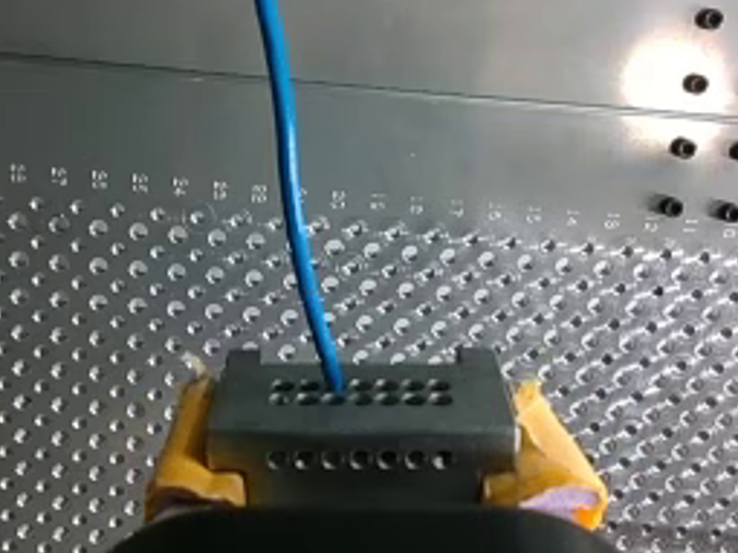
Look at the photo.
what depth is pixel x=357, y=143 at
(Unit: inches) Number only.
17.0

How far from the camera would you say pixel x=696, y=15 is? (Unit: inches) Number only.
16.5

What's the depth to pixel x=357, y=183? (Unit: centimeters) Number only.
43.8

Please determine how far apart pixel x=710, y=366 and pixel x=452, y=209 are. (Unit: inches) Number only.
6.5

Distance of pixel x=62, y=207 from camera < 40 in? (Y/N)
Y

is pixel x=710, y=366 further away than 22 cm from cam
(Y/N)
Y

